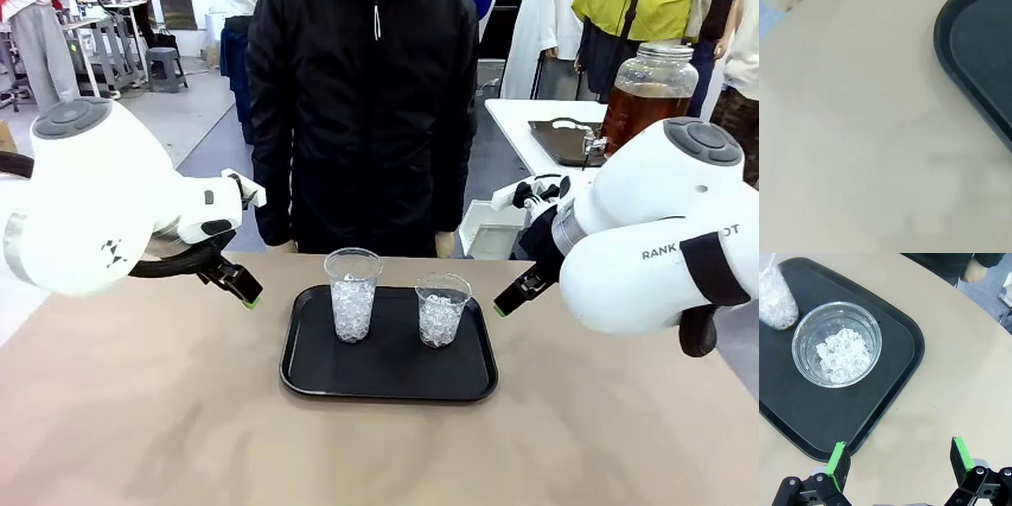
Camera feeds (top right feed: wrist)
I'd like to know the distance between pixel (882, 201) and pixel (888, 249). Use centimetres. They're about 4.5 centimetres apart.
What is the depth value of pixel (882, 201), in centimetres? About 29.0 centimetres from the camera.
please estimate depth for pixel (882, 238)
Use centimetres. I'd say 28.4 centimetres.
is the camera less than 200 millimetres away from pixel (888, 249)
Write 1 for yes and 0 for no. 0
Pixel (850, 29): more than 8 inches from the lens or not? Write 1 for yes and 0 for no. 1
